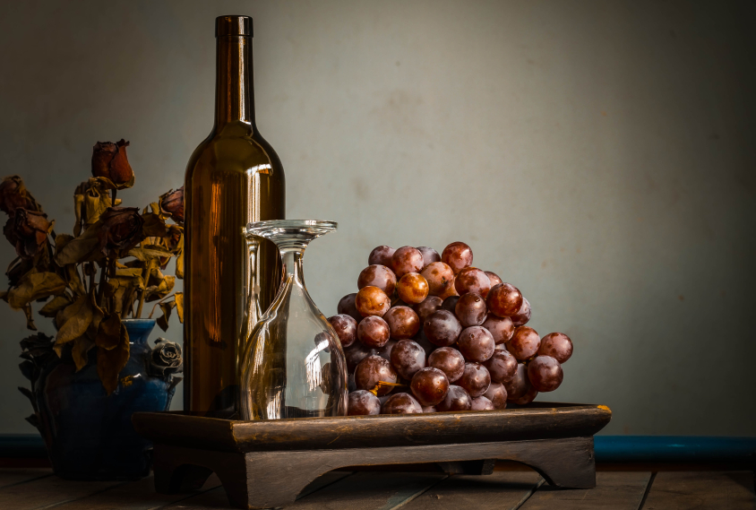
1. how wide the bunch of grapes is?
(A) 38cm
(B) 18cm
B
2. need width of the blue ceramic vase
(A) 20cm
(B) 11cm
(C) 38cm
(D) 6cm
B
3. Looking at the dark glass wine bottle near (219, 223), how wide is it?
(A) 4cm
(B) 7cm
B
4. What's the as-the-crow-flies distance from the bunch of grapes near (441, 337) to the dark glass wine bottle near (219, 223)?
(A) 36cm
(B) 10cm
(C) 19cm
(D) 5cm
C
